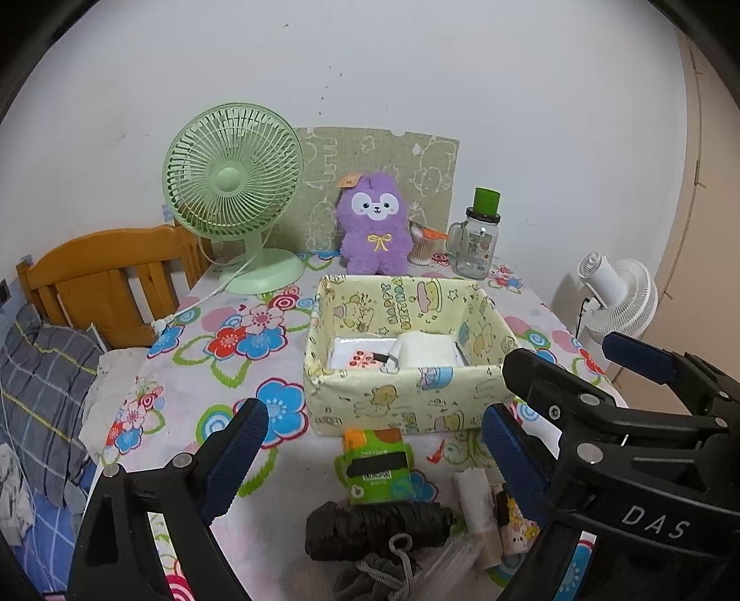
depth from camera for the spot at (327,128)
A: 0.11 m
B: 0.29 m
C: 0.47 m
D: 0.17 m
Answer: C
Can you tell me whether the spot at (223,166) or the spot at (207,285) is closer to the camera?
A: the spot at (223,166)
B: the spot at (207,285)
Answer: A
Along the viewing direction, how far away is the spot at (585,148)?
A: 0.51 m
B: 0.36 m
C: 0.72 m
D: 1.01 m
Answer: A
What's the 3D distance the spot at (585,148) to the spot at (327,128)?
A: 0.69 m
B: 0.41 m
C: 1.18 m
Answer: A
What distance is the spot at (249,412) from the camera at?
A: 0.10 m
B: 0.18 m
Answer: A
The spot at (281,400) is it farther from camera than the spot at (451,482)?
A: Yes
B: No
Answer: A
